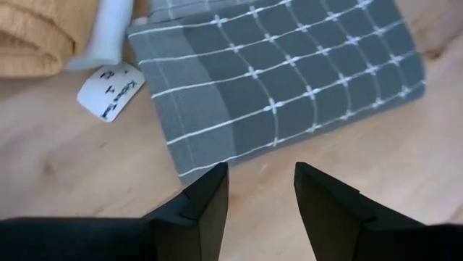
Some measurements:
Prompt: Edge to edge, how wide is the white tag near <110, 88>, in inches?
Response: I'd say 2.0 inches.

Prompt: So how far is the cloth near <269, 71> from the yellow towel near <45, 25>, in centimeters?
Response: Close to 14.9 centimeters.

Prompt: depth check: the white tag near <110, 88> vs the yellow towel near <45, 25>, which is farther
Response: I'd go with the white tag.

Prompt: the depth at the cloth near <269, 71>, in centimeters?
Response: Close to 18.8 centimeters.

